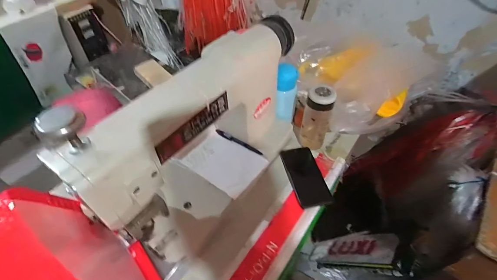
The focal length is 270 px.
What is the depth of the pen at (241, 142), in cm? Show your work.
Edges: (215, 130), (263, 154)
Real size across the line of sight ≈ 13.1 cm
Size in pixels = √((263 - 215)² + (154 - 130)²) = 54 px
Depth = focal length · real size / size in pixels = 270 · 13.1 / 54 = 65.5 cm
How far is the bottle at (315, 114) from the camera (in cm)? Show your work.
Edges: (326, 85), (310, 149)
Real size across the line of sight ≈ 16.7 cm
Size in pixels = √((326 - 310)² + (149 - 85)²) = 66 px
Depth = focal length · real size / size in pixels = 270 · 16.7 / 66 = 68.3 cm
